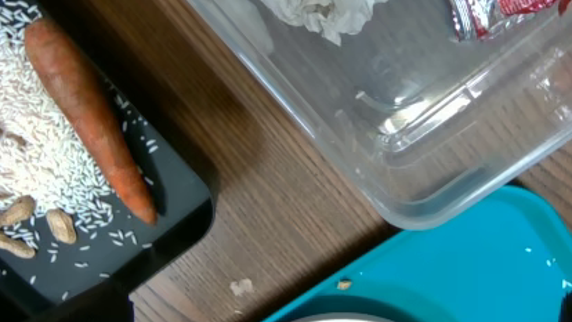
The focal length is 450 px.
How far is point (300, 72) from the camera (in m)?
0.258
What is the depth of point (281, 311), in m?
0.291
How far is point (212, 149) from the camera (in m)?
0.276
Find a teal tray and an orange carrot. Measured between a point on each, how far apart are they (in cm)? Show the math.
Teal tray: pixel (470, 279), depth: about 30.1 cm
Orange carrot: pixel (64, 69), depth: about 23.2 cm
Difference in the image plane: about 26.4 cm
Depth difference = 30.1 - 23.2 = 6.9 cm
Distance = sqrt(difference in the image plane^2 + depth difference^2) = sqrt(26.4^2 + 6.9^2) = 27.3 cm
